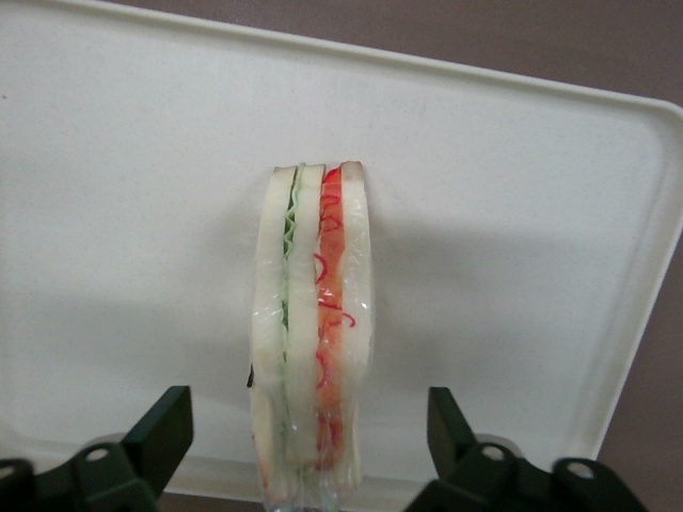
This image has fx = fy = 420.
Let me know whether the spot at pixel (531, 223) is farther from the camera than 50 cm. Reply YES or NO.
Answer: NO.
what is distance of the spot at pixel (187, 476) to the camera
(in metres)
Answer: 0.263 m.
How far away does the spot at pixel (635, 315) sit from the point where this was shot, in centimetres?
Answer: Approximately 24.0 cm.
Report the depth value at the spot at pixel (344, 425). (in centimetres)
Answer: 15.0 cm from the camera.
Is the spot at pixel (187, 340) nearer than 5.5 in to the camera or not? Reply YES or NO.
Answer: NO.
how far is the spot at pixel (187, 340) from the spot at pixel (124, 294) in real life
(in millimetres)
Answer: 43 mm or so.
